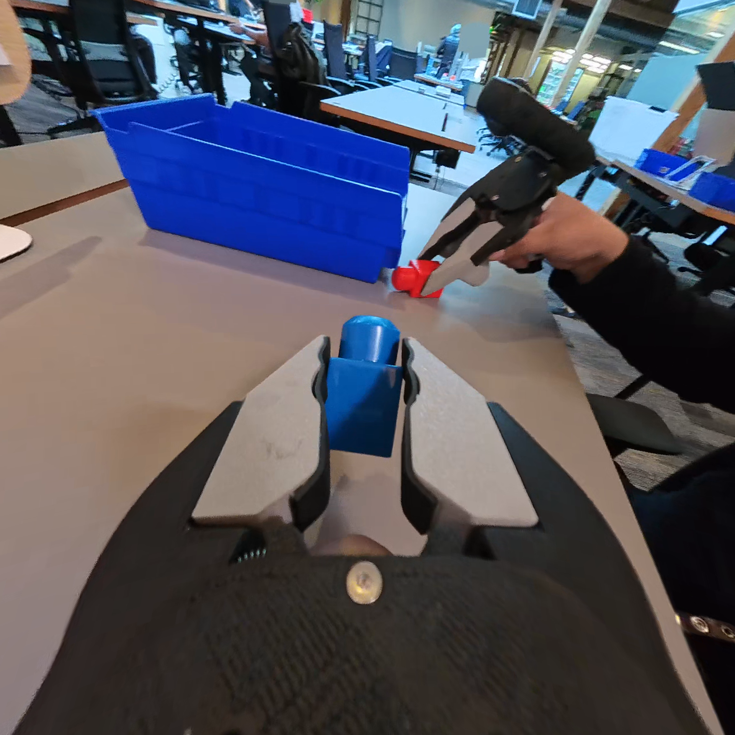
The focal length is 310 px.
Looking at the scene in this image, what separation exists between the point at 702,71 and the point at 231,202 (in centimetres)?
258.7

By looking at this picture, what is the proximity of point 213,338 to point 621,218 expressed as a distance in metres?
3.476

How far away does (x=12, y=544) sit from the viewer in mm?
142

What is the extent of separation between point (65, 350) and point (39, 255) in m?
0.137

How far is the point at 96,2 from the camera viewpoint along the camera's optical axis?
1829mm

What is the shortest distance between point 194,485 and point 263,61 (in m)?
4.708

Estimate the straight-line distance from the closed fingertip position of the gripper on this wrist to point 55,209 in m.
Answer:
0.418

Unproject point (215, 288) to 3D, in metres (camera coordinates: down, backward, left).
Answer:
(-0.076, -0.297, 0.147)

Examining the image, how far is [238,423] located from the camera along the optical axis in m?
0.085

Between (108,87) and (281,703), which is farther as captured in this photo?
(108,87)

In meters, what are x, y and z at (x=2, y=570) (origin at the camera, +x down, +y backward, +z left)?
(0.089, -0.135, 0.160)

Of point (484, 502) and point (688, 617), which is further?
point (688, 617)

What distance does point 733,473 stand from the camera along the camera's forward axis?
30.4 centimetres

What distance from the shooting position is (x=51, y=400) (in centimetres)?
19.1

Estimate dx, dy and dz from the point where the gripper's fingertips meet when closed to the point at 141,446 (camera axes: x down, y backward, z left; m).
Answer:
(0.062, -0.030, 0.134)

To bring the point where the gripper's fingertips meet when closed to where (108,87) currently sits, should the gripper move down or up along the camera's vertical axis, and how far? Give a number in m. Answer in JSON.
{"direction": "up", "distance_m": 1.873}

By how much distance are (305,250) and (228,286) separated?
91 mm

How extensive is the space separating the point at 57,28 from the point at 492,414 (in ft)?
11.128

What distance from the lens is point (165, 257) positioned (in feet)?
1.034

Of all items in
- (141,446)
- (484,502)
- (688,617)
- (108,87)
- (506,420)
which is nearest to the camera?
(484,502)

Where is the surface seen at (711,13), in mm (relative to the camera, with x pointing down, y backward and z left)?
(-4422, -3857, -4303)

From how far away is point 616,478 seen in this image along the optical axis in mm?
238

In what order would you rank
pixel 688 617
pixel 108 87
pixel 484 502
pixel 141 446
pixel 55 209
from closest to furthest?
pixel 484 502 < pixel 141 446 < pixel 688 617 < pixel 55 209 < pixel 108 87

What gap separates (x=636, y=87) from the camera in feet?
13.669

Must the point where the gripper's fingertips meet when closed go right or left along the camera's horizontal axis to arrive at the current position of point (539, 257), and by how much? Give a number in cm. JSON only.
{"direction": "right", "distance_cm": 19.4}

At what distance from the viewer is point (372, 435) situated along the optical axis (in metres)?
0.123
